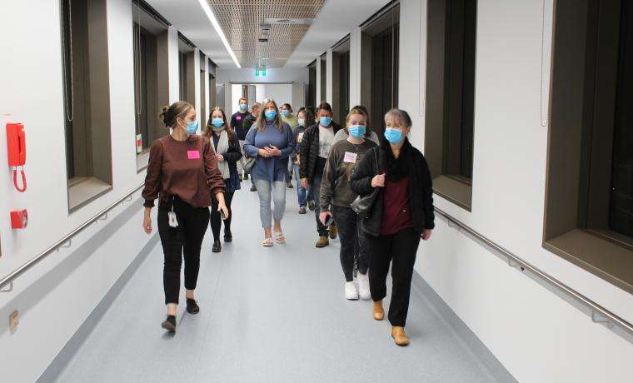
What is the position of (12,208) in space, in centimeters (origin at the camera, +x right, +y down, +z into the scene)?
(-152, 9, 312)

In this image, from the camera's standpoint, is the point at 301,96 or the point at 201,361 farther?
the point at 301,96

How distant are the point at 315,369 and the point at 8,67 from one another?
7.84 ft

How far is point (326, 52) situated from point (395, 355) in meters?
10.7

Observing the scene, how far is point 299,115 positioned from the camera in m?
10.6

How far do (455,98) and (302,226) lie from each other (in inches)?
140

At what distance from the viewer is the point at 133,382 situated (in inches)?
142

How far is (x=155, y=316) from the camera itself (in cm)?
480

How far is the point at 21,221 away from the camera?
310cm

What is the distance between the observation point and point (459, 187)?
5.10 meters

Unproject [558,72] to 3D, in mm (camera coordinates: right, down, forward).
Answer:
(1125, -552, 2902)

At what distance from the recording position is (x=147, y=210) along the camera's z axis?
4.48m

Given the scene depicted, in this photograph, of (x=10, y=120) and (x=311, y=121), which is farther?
(x=311, y=121)

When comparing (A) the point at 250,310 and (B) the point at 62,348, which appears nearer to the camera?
(B) the point at 62,348

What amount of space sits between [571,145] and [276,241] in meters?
4.83

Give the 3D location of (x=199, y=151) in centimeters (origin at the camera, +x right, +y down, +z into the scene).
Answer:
(-84, -28, 447)

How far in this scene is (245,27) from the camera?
32.8 ft

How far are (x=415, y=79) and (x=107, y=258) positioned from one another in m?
3.22

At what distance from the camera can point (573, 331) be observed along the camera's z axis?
106 inches

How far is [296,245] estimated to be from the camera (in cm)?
739

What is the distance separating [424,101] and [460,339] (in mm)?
2232

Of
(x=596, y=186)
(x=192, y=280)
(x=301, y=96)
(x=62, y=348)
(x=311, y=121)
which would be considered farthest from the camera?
(x=301, y=96)

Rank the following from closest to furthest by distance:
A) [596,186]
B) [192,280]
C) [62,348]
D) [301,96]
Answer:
[596,186] < [62,348] < [192,280] < [301,96]
